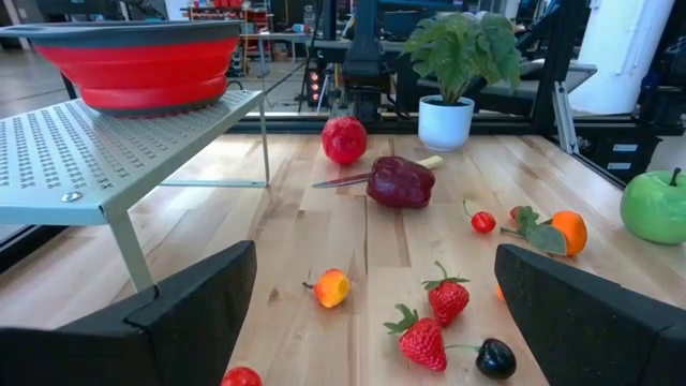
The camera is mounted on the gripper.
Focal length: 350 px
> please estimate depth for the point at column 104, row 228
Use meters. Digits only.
0.416
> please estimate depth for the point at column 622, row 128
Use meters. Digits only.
0.790
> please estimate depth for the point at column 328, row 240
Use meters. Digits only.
0.393
